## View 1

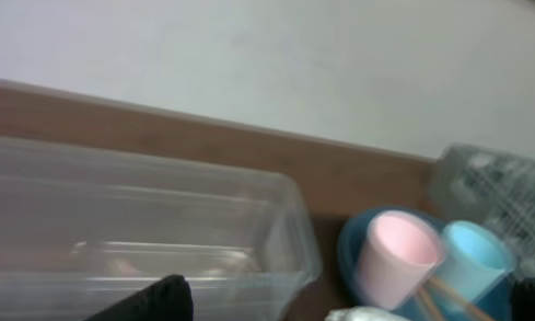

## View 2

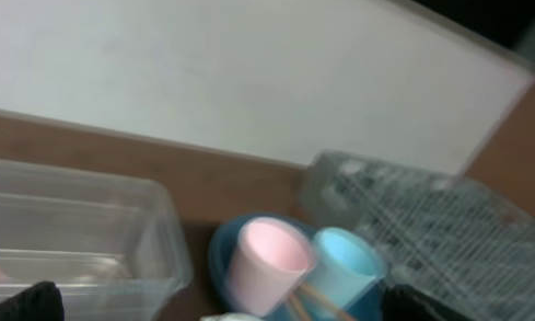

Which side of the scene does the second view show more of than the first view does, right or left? Right.
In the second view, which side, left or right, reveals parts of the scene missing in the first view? Right.
